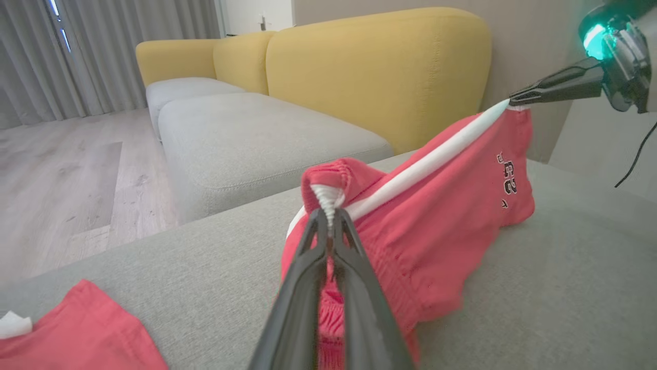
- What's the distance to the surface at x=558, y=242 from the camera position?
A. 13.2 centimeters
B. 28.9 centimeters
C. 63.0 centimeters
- B. 28.9 centimeters
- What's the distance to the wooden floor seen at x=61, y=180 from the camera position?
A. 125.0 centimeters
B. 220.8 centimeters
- A. 125.0 centimeters
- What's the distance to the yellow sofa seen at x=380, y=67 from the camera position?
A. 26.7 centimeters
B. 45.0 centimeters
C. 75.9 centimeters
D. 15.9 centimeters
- C. 75.9 centimeters
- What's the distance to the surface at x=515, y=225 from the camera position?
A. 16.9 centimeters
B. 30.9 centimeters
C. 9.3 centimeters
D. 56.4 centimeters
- B. 30.9 centimeters
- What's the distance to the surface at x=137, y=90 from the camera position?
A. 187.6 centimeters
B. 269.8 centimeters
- B. 269.8 centimeters
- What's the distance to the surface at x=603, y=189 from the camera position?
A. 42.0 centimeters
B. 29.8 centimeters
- A. 42.0 centimeters
